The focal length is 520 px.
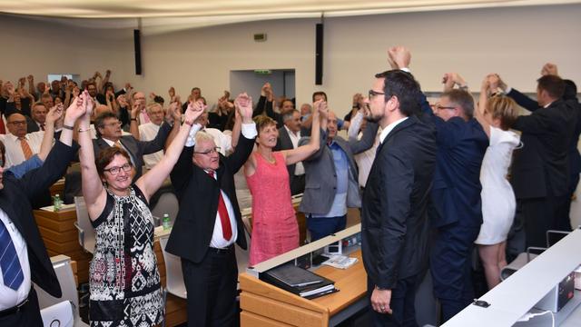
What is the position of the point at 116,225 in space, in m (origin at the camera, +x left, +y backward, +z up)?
(0.82, -2.43, -0.29)

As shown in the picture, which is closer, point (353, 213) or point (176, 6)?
point (353, 213)

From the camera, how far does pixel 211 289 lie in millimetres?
2998

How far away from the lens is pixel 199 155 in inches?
119

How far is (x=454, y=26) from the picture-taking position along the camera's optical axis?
26.2 feet

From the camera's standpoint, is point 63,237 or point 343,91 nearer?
point 63,237

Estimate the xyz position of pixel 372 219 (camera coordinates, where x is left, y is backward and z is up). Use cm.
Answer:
(-38, -238, -26)

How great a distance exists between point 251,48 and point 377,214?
849 cm

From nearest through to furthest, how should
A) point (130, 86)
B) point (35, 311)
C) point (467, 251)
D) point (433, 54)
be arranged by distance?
point (35, 311), point (467, 251), point (433, 54), point (130, 86)

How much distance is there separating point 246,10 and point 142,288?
23.0 feet

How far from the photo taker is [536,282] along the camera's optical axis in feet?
6.98

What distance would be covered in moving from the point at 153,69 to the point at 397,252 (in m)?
10.5

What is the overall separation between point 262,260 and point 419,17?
607cm

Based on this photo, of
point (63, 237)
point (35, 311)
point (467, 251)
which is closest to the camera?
point (35, 311)

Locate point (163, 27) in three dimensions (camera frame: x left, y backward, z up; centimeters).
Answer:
(279, -1138, 299)

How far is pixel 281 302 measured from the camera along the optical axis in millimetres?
2613

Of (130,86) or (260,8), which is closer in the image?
(260,8)

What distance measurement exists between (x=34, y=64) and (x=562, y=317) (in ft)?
39.5

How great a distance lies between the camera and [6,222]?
2.05 meters

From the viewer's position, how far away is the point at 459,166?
10.4 feet

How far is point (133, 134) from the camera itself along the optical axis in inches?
213

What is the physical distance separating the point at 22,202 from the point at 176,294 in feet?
5.38

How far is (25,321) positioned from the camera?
2.12m
